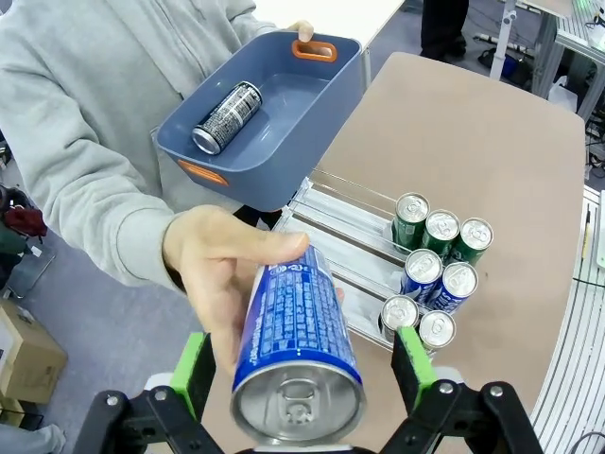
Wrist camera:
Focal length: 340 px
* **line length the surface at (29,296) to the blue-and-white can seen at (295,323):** 259.5 centimetres.
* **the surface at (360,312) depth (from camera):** 57.4 centimetres.
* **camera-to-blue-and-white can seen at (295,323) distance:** 13.1 centimetres.
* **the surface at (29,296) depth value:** 181.1 centimetres.
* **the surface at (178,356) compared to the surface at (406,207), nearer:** The surface at (406,207).
